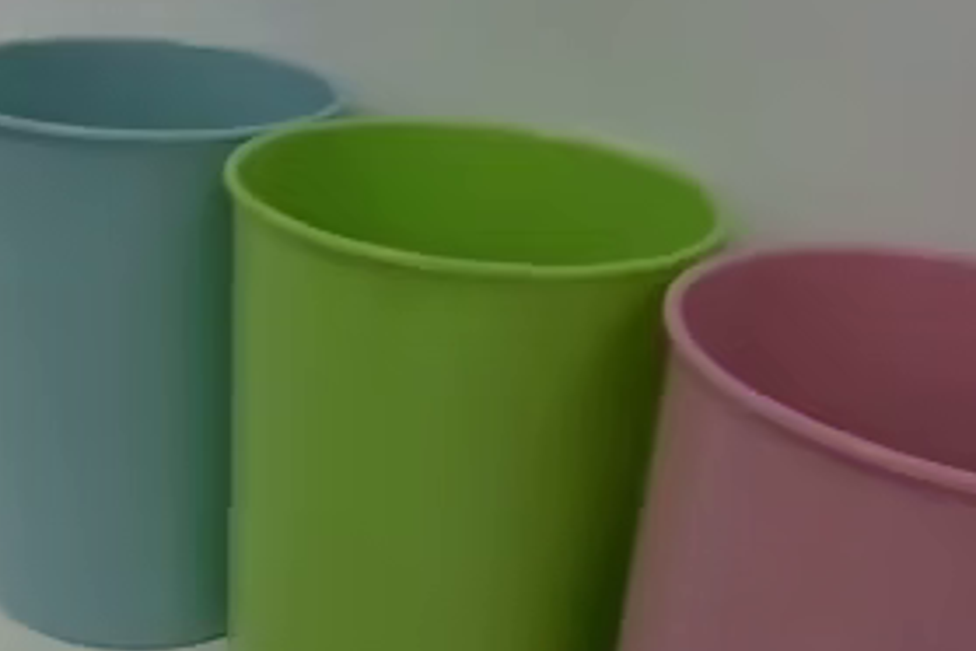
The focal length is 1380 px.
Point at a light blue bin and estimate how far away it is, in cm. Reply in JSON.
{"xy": [85, 232], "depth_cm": 48.9}
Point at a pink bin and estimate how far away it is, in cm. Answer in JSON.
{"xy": [967, 565], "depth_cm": 29.6}
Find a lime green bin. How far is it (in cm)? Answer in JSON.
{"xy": [449, 404], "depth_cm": 40.3}
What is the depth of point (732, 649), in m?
0.347
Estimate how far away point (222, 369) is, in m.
0.526
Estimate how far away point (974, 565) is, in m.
0.296
